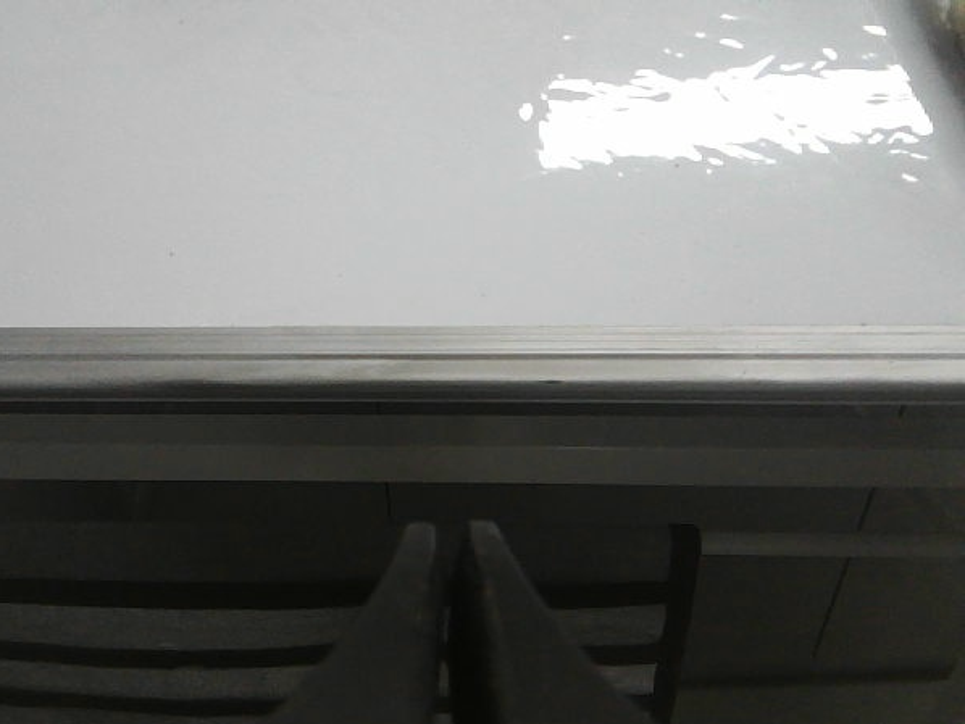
Ignoring sideways offset, the whiteboard at (x=257, y=162) is ahead of the fingertips along the gripper's axis by 16.5 centimetres.
The planar move that aligns the end effector with the whiteboard at (x=257, y=162) is 5.9 centimetres left and 4.0 centimetres up.
